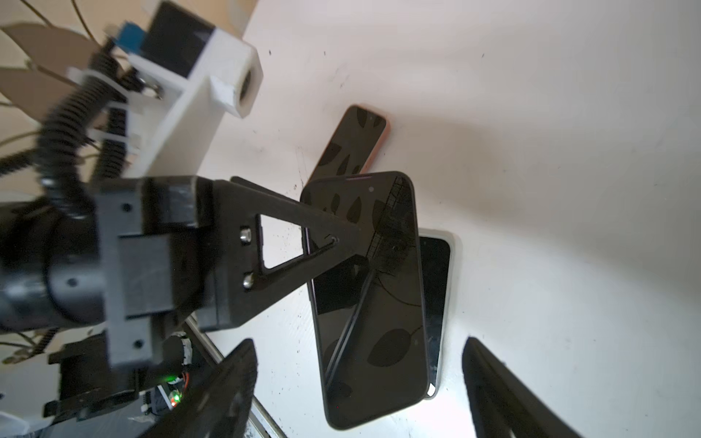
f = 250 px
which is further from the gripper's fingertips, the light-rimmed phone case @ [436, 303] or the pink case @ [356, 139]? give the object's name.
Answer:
The pink case
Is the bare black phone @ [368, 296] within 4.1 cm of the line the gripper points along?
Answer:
Yes
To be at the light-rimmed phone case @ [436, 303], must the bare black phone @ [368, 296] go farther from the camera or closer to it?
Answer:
Farther
